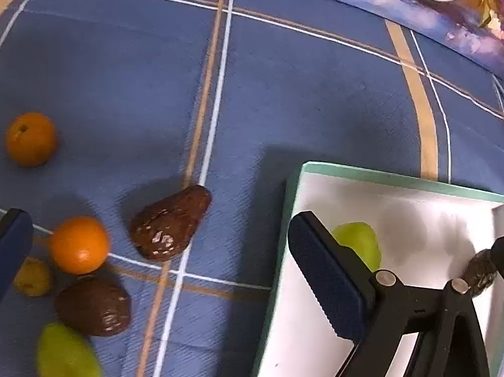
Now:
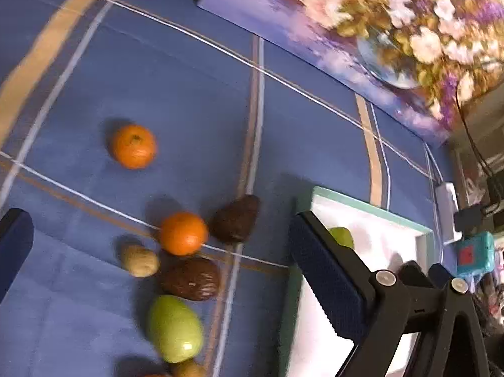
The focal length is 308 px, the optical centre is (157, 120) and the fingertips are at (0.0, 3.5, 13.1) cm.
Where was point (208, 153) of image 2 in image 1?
[138, 133]
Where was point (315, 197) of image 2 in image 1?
[308, 177]
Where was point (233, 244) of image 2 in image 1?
[160, 259]
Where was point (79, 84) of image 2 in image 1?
out of view
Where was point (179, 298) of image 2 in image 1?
[71, 329]
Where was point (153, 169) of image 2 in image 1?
[60, 163]
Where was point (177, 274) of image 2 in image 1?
[71, 298]
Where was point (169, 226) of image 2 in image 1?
[59, 236]
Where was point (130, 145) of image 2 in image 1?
[17, 137]
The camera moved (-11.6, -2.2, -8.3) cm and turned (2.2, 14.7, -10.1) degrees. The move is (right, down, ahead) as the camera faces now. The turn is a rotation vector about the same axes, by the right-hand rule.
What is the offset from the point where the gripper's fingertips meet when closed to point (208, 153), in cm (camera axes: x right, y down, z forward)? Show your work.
Same point in image 1: (138, 133)
Lens distortion: small
Without the rotation = (138, 133) rotated by (-2.2, -14.7, 10.1) degrees = (53, 135)
Disparity in x = 53 − 208 = -155 px
Pixels from centre = 53 − 157 = -104 px
Depth = (focal length × move right − pixels from centre × move ahead) / disparity = (308 × (-11.6) − (-104) × (-8.3)) / (-155) = (-3572.8 − 863.2) / (-155) = -4436 / (-155) = 28.6 cm
Right of the camera = (x − centre x) × depth / focal length = (208 − 157) × 28.6 / 308 = 4.7 cm
Down from the camera = (y − centre y) × depth / focal length = (153 − 120) × 28.6 / 308 = 3.1 cm
From the fingertips = (right, down, depth) − fingertips = (4.7, 3.1, 28.6) − (0.0, 3.5, 13.1) = (4.7, -0.4, 15.5) cm
Would the fingertips close on that exact spot? no
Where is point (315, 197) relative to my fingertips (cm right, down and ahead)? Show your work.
Same point in image 1: (308, 177)
Lens distortion: too large to triangulate
Estimated depth ≈ 28.2 cm
Right of the camera ≈ 16.4 cm
Down from the camera ≈ 8.0 cm
From the fingertips = (right, down, depth) − fingertips = (16.4, 8.0, 28.2) − (0.0, 3.5, 13.1) = (16.4, 4.5, 15.1) cm
Would the fingertips close on that exact spot? no
